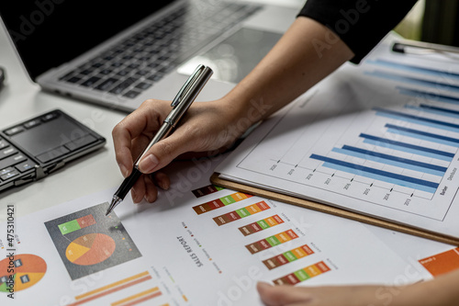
Give the true size of the silver pen at (166, 126) along its longest axis. Measure in mm. 129mm.
Could you estimate how far the silver pen at (166, 126) is from the camera in mm? 543mm.
What's your best estimate of how long the pen clip at (187, 85) is in mm? 37mm.
How far apart are the silver pen at (166, 126) and the pen clip at (187, 85) in real space, point to point in mm? 34mm.
